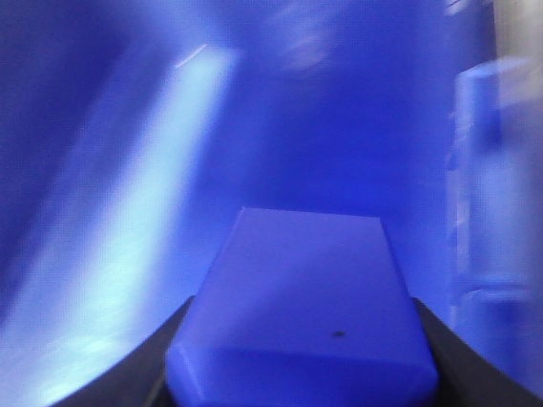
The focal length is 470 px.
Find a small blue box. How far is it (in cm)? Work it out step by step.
Position in the image: (303, 316)
Opposite edges: (177, 333), (424, 333)
Size in pixels = 424 - 177 = 247 px
True size ≈ 4.5 cm
Depth = focal length × true size / size in pixels = 470 × 4.5 / 247 = 8.6 cm
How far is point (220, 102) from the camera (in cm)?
47.1
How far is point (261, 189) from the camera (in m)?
0.418
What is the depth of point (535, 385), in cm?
28.4
